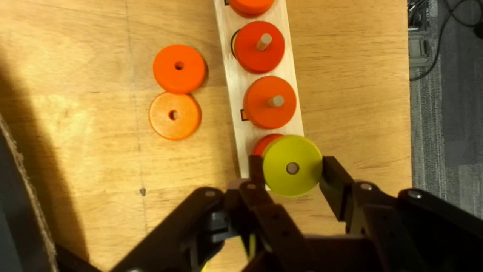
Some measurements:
7 centimeters of clearance, enough for the orange disc at (178, 65)? Reply YES or NO.
=> YES
Grasp planning: width of the red disc at (259, 61)? Reply in plain English.
=> The red disc at (259, 61) measures 3.6 centimeters across.
